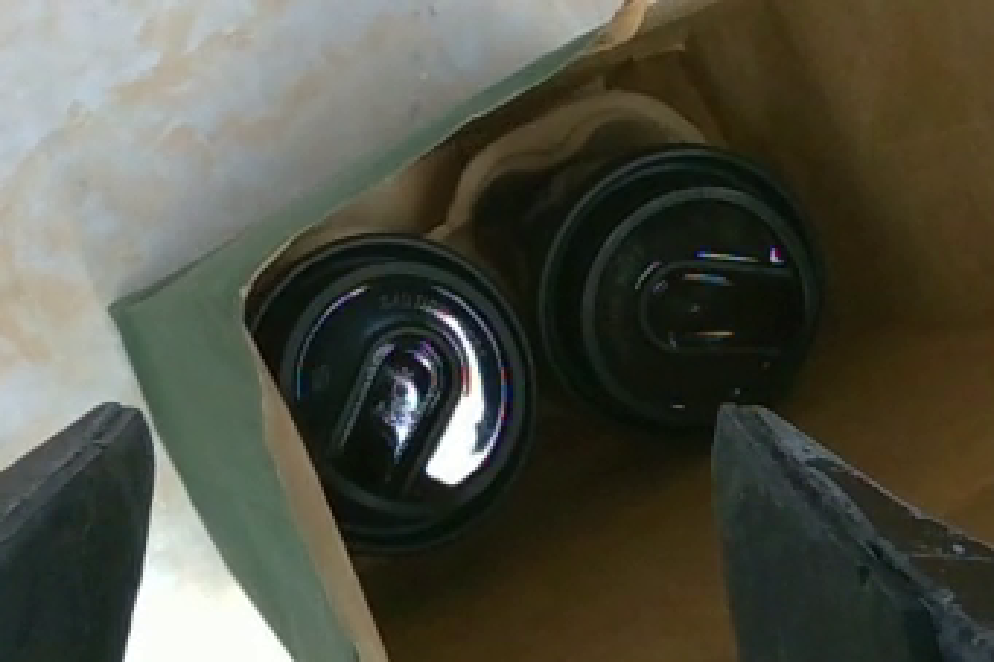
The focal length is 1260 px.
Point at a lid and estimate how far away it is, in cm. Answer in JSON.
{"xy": [386, 333], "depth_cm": 34.2}
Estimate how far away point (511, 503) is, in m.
0.414
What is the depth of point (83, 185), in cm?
43.3
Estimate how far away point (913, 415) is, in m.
0.320
